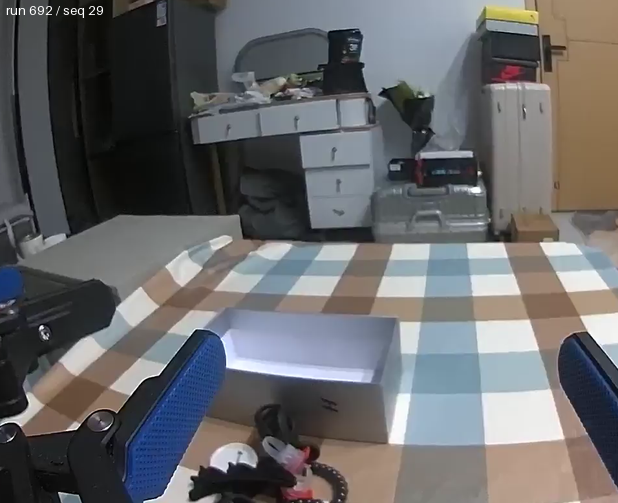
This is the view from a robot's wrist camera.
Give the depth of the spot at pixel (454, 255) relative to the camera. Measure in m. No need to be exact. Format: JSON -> {"answer_m": 0.6}
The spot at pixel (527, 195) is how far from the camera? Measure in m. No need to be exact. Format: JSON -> {"answer_m": 1.5}
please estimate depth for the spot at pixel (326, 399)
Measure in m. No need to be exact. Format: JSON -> {"answer_m": 0.3}
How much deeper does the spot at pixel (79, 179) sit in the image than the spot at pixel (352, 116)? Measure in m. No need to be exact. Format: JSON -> {"answer_m": 0.7}
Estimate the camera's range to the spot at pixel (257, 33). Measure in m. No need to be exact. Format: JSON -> {"answer_m": 2.2}
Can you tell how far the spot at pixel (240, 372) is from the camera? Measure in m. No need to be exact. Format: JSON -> {"answer_m": 0.3}
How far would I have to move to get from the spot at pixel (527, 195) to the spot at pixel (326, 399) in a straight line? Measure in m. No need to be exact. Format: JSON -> {"answer_m": 1.6}
